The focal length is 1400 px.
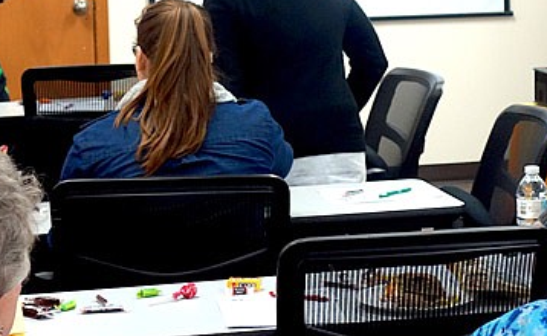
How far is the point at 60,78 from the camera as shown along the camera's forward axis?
5163 millimetres

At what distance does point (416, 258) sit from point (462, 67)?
19.2 feet

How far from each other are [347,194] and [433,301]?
1684mm

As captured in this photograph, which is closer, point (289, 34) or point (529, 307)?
point (529, 307)

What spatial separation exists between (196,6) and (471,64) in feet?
15.6

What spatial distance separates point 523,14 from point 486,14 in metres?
0.23

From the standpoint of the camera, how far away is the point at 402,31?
8.00 metres

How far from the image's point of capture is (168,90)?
11.2ft

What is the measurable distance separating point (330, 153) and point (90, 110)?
1137 millimetres

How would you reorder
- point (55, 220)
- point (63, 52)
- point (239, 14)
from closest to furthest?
point (55, 220)
point (239, 14)
point (63, 52)

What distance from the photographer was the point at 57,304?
9.34 feet

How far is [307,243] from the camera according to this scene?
2289 mm

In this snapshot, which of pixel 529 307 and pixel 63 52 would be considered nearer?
pixel 529 307

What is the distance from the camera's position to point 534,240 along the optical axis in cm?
237

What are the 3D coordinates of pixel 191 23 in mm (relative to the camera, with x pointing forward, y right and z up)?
(3468, -202, 358)

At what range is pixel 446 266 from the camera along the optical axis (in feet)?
7.84

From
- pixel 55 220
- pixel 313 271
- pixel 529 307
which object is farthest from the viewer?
pixel 55 220

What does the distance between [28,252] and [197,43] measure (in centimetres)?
186

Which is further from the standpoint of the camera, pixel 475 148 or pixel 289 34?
pixel 475 148

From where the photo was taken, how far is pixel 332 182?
4454mm

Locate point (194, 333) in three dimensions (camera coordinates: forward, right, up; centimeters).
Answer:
(262, -15, -31)

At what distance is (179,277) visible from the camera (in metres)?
3.22

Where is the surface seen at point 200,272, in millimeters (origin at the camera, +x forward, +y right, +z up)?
(3221, -166, -239)
